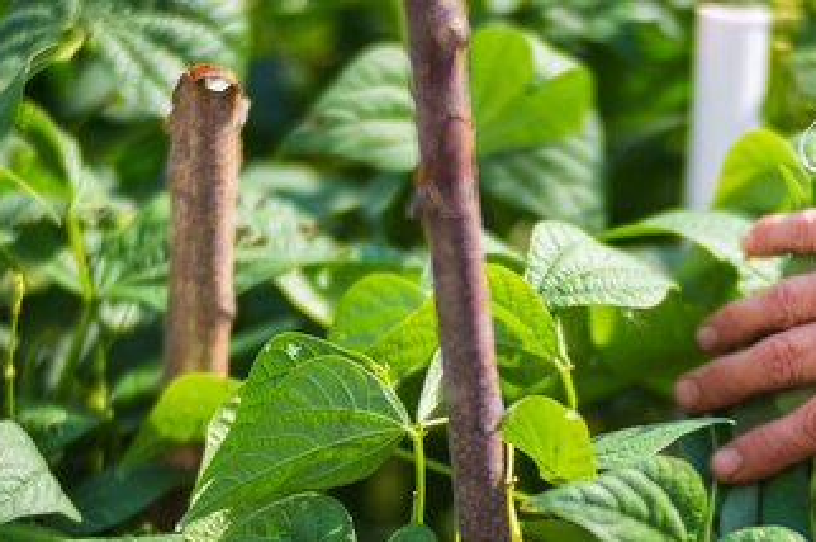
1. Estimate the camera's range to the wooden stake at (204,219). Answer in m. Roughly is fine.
1.20 metres
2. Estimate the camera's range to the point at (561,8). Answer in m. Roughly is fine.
1.57 metres
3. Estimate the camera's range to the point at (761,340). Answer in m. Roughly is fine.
1.21 metres
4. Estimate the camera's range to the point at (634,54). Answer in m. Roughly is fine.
1.57 metres
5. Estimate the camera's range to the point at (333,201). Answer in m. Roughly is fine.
1.44 metres
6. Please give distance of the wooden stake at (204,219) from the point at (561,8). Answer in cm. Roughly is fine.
43 centimetres
